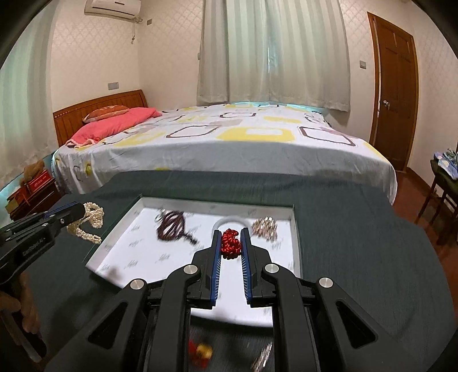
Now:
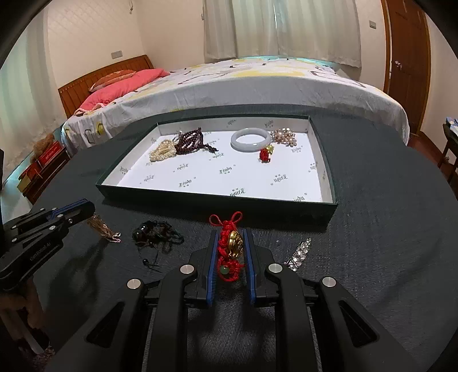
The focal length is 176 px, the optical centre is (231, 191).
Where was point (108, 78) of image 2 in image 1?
[102, 112]
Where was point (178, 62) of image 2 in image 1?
[171, 101]
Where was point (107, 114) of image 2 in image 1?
[96, 155]
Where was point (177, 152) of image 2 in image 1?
[159, 238]
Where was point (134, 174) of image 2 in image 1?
[118, 255]
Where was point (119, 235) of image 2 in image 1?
hidden
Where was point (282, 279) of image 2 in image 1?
on the gripper
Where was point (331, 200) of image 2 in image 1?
hidden
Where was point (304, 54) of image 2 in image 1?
[295, 100]
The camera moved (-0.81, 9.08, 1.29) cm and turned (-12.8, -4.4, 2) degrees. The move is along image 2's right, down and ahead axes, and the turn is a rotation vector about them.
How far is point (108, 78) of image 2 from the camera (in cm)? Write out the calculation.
Match in image 1: (102, 112)
Lens distortion: too large to triangulate
Depth by eye ≈ 97.6 cm
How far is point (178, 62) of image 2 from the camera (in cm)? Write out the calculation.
Match in image 1: (171, 101)
Lens distortion: too large to triangulate
Depth by eye ≈ 167.0 cm
